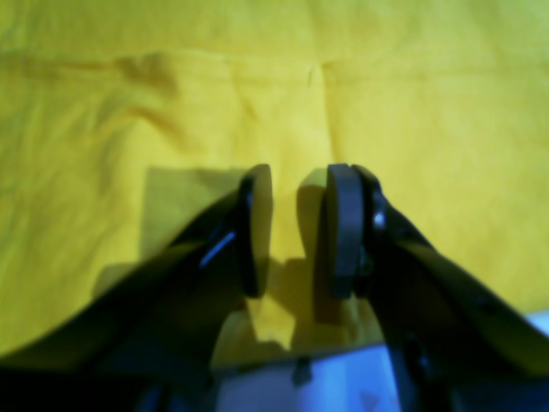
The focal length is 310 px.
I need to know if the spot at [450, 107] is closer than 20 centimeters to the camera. Yes
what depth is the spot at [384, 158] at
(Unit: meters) About 0.13 meters
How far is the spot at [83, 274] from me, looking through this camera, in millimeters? About 126 millimeters
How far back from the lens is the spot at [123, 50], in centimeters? About 15 centimeters
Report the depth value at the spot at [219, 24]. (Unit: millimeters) About 150 millimeters
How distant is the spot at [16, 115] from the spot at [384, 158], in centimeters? About 16 centimeters
